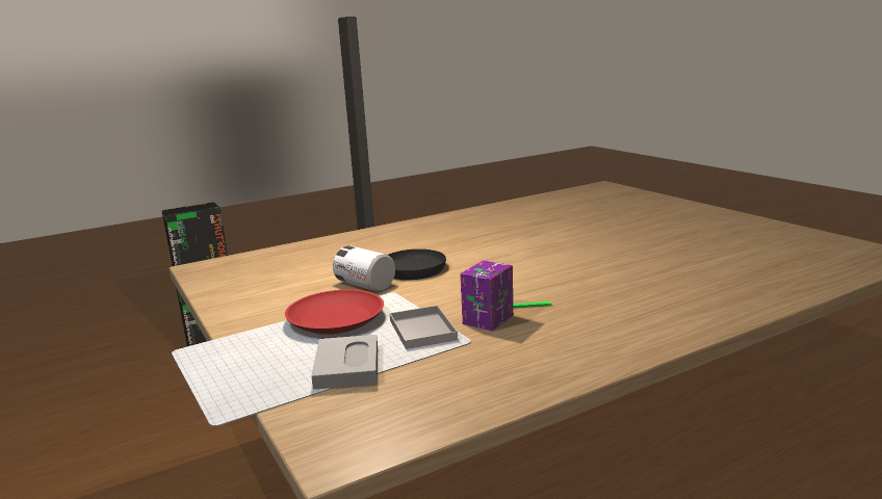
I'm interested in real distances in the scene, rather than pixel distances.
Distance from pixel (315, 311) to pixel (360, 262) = 13.5 cm
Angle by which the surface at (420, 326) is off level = 0°
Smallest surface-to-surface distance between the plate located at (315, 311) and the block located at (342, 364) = 3.6 cm
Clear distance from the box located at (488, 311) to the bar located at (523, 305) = 1.3 cm
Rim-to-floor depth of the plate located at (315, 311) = 2.0 cm
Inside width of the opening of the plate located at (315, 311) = 16.3 cm
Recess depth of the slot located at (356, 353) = 0.5 cm
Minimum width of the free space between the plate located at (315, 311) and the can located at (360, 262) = 3.0 cm
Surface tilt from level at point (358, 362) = 6°
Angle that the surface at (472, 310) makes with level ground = 90°
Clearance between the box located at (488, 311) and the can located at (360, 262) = 21.5 cm
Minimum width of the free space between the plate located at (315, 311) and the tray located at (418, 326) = 1.4 cm
